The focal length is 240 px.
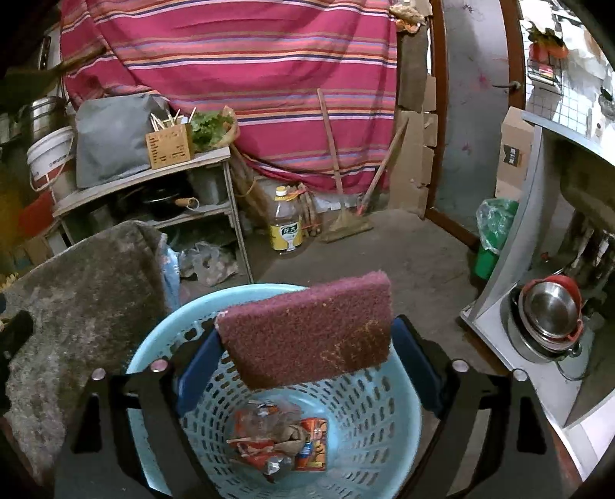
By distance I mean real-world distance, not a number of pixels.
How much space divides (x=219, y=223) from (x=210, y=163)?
0.39 metres

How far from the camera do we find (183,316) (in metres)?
0.21

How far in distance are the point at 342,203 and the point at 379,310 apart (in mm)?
1256

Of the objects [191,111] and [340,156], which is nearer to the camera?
[191,111]

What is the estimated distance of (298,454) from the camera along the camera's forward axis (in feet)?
0.81

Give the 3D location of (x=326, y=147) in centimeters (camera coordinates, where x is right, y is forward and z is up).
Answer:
(9.7, 118.4, 56.8)

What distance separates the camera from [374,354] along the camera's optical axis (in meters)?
0.11

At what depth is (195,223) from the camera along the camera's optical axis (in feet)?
3.24

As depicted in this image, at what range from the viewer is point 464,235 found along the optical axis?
46.54 inches

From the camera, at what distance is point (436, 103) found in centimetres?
103.1

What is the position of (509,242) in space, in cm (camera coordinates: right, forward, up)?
(49.4, 42.4, 2.4)

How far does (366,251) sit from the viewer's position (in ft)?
3.84

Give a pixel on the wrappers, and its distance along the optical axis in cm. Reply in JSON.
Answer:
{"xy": [281, 438], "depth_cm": 26.9}

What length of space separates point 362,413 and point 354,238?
1.09 meters

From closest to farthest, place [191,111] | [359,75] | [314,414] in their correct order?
[314,414] < [191,111] < [359,75]

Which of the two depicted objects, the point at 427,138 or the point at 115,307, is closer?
the point at 115,307

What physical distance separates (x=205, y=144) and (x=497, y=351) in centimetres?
122.4

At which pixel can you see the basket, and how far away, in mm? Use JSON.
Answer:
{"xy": [154, 346], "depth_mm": 179}

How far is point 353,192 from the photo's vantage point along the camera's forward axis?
1.38 meters
